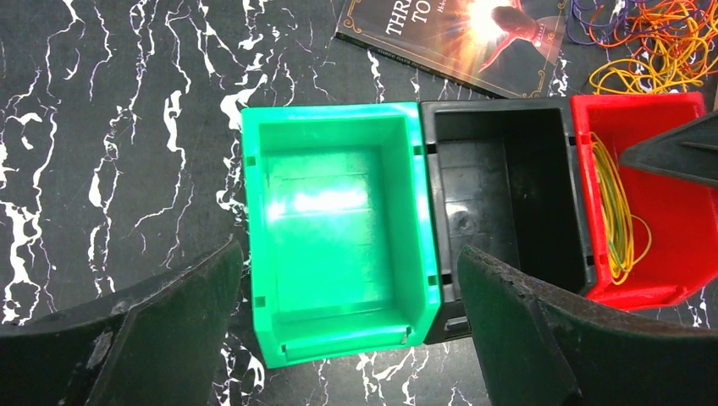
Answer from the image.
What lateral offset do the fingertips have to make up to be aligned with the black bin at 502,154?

5.5in right.

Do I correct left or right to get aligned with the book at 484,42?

Right.

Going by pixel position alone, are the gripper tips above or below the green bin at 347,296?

Above.

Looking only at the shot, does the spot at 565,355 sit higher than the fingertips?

No.

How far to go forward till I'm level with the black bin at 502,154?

About 6.7in.

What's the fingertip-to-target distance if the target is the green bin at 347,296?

About 6.6in.

